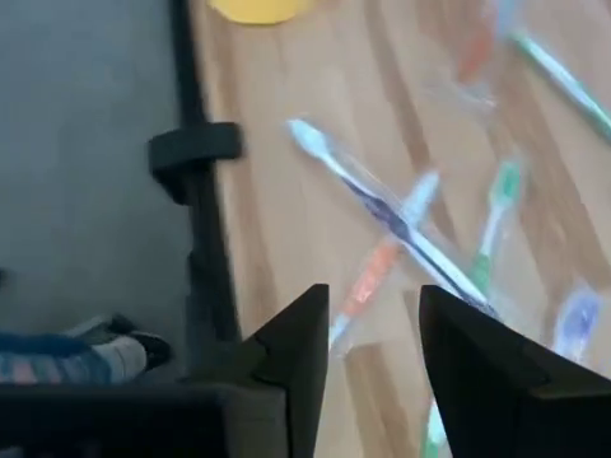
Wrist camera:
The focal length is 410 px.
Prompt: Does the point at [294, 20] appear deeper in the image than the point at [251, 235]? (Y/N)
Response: Y

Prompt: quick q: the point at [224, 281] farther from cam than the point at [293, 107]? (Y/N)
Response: N

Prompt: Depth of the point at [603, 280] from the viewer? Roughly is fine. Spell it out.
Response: twenty-four centimetres

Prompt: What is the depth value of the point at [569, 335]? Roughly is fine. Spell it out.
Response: twenty-three centimetres

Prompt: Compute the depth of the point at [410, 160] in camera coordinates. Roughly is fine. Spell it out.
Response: twenty-seven centimetres

